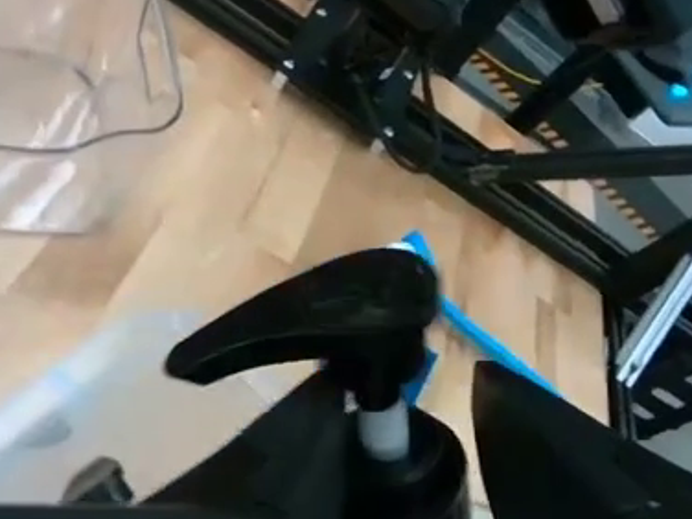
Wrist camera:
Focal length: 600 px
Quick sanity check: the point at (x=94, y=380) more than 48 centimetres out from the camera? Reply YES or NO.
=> NO
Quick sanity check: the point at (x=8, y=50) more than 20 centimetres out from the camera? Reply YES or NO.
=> YES
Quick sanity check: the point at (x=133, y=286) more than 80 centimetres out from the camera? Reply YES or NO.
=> NO
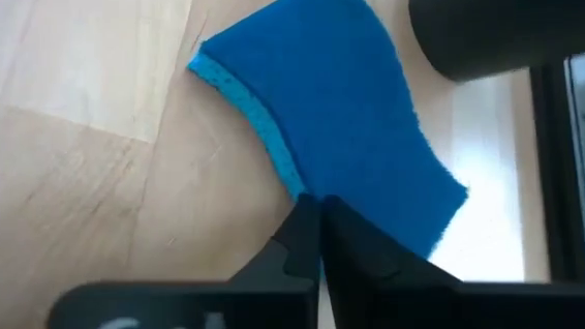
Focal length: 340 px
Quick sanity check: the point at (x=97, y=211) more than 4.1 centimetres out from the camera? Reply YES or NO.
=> YES
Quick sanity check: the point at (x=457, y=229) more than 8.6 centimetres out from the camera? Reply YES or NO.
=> YES
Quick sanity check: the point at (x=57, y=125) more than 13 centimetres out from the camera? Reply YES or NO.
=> NO
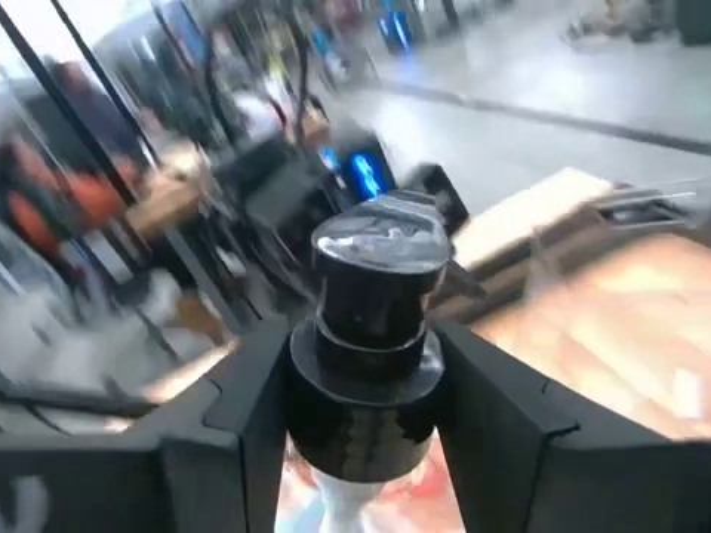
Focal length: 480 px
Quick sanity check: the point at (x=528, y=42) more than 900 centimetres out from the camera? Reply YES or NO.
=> NO
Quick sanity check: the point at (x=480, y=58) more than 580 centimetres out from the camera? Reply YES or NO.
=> NO
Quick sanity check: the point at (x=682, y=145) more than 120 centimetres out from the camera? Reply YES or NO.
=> YES
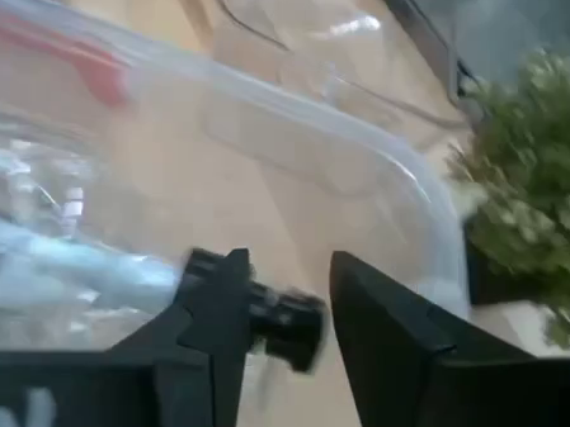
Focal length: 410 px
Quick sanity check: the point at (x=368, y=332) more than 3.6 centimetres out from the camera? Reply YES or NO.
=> YES
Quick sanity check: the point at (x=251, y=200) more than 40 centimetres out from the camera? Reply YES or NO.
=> NO
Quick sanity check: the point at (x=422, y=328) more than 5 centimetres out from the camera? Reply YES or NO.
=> YES
